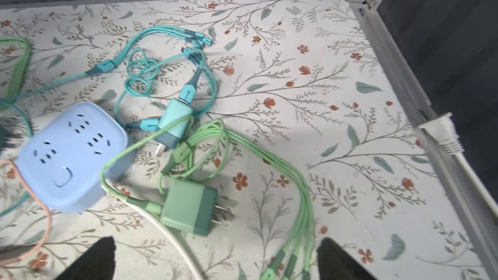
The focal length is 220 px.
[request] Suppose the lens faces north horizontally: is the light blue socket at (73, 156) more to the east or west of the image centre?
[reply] west
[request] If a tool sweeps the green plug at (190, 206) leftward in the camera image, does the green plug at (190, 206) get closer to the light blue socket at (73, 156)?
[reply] yes
